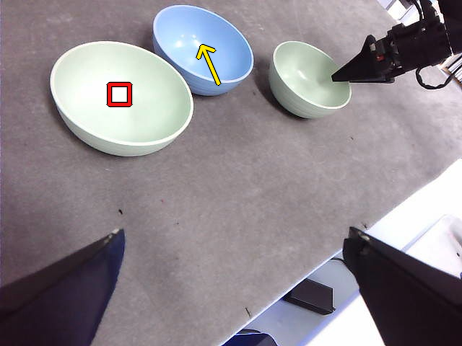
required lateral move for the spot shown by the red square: left
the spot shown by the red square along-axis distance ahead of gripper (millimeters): 279
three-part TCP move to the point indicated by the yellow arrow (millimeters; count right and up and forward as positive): [-50, 78, 411]
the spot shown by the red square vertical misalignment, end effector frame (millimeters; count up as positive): 24
